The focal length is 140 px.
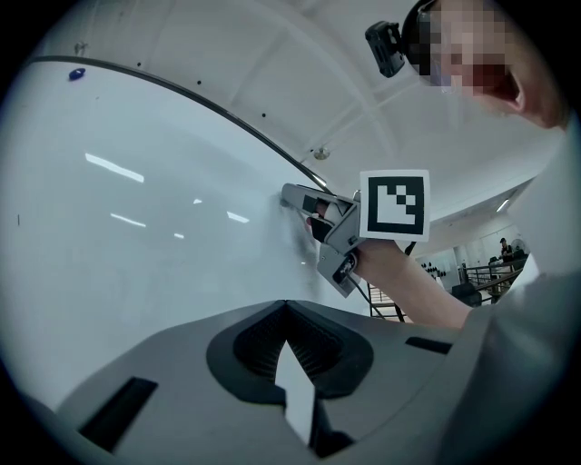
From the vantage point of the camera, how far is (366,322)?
0.208ft

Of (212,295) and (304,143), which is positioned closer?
(212,295)

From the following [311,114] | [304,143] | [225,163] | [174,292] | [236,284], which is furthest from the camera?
[304,143]

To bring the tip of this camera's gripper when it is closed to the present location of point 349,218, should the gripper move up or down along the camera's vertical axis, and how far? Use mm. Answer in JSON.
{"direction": "up", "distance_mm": 68}

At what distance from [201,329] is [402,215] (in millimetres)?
164

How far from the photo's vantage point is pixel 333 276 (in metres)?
0.176

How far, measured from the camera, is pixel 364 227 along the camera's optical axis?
0.121 m

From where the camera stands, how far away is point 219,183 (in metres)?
0.150

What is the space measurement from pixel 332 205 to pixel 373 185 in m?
0.056

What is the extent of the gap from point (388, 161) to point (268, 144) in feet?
10.168

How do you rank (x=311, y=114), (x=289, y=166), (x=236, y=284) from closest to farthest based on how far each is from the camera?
(x=236, y=284) → (x=289, y=166) → (x=311, y=114)

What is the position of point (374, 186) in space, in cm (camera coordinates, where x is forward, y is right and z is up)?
(11.0, 7.7, 4.1)

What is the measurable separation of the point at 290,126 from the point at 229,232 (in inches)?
98.51

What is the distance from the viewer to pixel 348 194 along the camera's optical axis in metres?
3.205

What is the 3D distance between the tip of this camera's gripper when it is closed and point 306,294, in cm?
11.1

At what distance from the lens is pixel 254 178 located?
0.194 m

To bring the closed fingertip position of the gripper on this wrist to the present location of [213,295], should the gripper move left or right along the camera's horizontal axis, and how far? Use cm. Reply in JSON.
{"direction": "left", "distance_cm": 8.1}

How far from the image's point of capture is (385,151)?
2044 mm

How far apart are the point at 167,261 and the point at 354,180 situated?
130.82 inches

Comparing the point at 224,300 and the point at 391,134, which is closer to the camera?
the point at 224,300

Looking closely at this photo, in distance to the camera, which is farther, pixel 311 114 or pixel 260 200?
pixel 311 114

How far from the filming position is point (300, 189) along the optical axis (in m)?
0.185

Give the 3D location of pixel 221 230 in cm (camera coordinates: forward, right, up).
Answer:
(13.9, -7.4, 0.2)

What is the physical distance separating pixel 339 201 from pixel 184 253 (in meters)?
0.171

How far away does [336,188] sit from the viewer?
306.3cm

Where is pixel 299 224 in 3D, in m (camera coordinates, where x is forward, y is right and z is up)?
(0.242, 0.016, 0.013)

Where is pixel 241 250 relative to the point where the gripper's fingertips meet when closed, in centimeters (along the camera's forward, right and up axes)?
(4.1, -6.3, 3.2)
